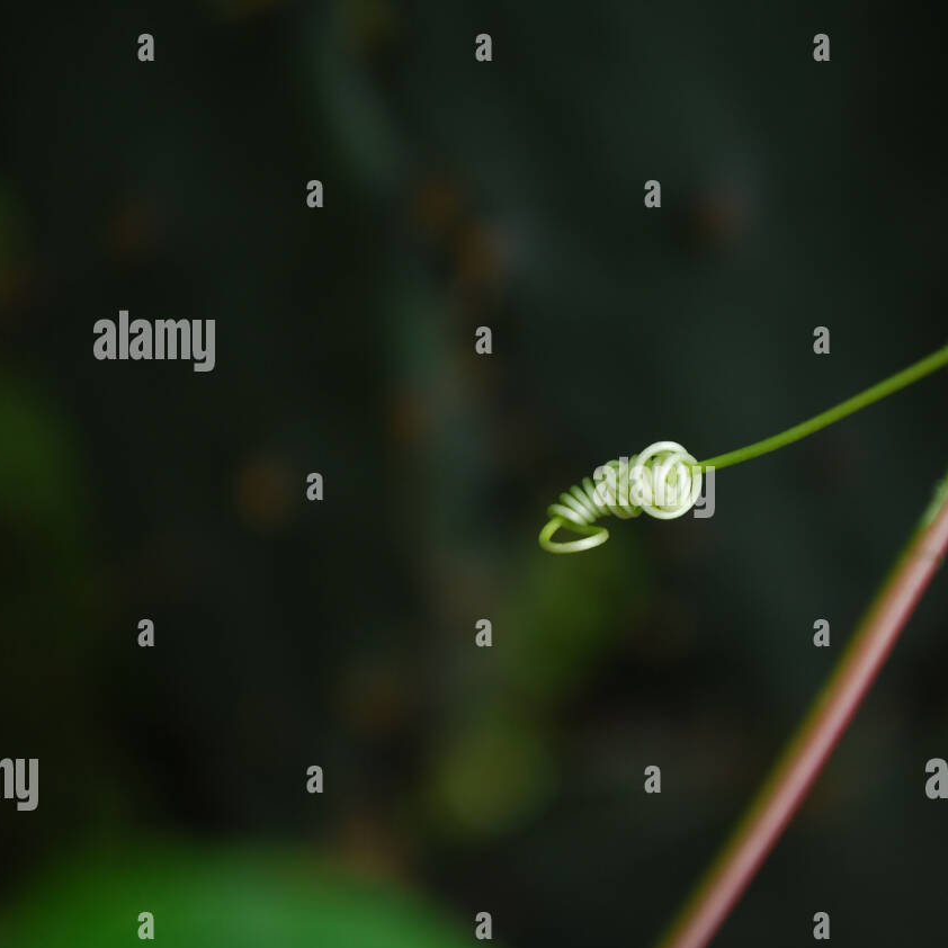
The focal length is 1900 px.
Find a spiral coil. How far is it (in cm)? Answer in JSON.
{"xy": [625, 497], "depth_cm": 17.3}
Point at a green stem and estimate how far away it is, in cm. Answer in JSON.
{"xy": [860, 399], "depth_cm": 16.5}
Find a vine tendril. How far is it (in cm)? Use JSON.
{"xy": [682, 473], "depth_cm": 17.3}
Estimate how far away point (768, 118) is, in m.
0.26
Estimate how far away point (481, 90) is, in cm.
25.9
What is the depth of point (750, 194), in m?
0.26
